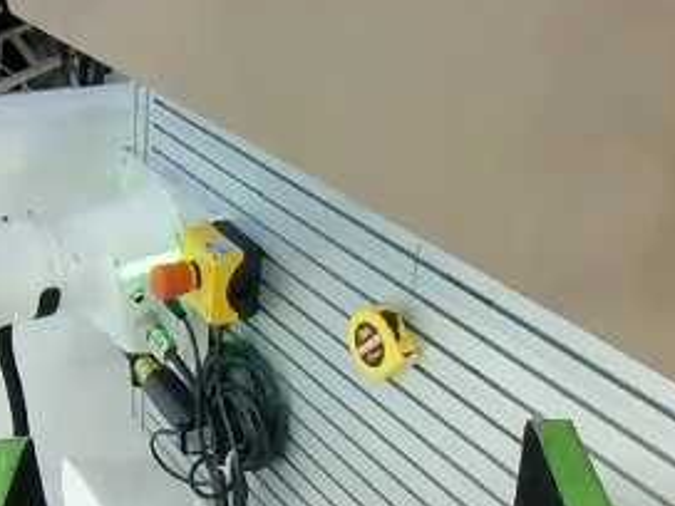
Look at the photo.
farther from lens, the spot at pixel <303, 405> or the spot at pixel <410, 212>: spot at pixel <303, 405>
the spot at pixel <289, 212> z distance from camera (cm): 85
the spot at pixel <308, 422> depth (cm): 90
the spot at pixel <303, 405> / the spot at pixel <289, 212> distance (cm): 20
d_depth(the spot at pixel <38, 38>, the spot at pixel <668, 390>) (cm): 282
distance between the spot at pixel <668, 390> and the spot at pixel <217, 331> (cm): 54
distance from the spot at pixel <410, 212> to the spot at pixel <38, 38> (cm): 322
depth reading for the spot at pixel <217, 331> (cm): 96
